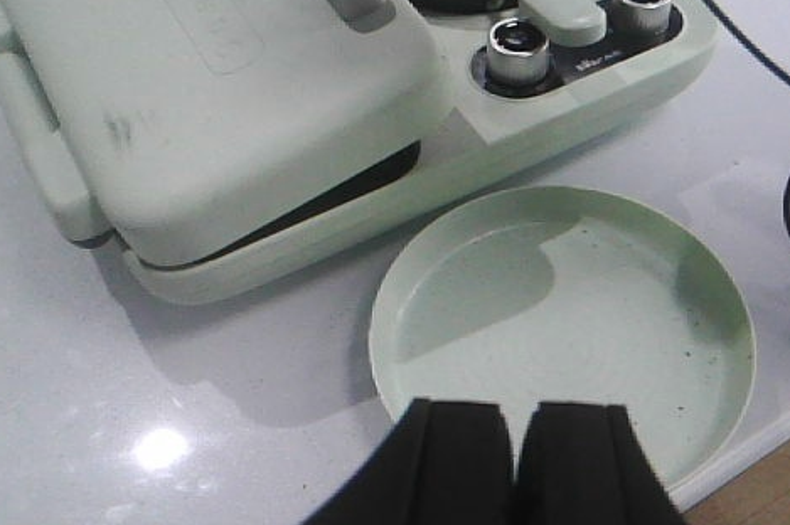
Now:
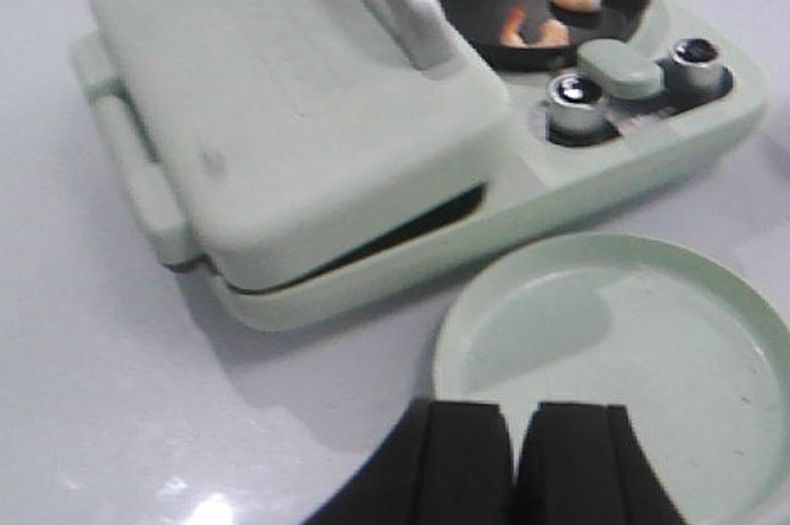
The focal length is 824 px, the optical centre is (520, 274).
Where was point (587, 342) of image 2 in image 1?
[529, 302]
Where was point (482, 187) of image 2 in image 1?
[416, 145]
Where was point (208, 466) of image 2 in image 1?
[135, 449]
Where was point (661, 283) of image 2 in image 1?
[604, 236]
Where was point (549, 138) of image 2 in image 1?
[488, 88]
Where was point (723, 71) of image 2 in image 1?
[672, 11]
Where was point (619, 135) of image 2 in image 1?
[562, 83]
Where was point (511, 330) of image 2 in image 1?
[451, 292]
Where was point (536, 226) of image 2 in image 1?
[474, 181]
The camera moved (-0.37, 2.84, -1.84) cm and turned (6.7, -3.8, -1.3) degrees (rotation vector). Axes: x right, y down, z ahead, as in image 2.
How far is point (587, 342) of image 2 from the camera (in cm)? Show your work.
In image 1: (529, 302)
Lens distortion: small
With the camera's turn undone = (529, 302) rotated by (-6.7, 3.8, 1.3) degrees = (582, 400)
Shift in y = 400 - 342 = 58 px
Pixels from centre = 400 - 274 = 126 px
Depth = (focal length * move down - pixels from centre * move ahead) / shift = (824 * 2.84 - 126 * (-1.84)) / 58 = (2340.16 - (-231.84)) / 58 = 2572 / 58 = 44.3 cm
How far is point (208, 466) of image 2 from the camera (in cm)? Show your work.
In image 1: (135, 449)
Lens distortion: small
With the camera's turn undone = (135, 449) rotated by (-6.7, 3.8, 1.3) degrees = (184, 538)
Shift in y = 538 - 466 = 72 px
Pixels from centre = 538 - 274 = 264 px
Depth = (focal length * move down - pixels from centre * move ahead) / shift = (824 * 2.84 - 264 * (-1.84)) / 72 = (2340.16 - (-485.76)) / 72 = 2825.92 / 72 = 39.2 cm
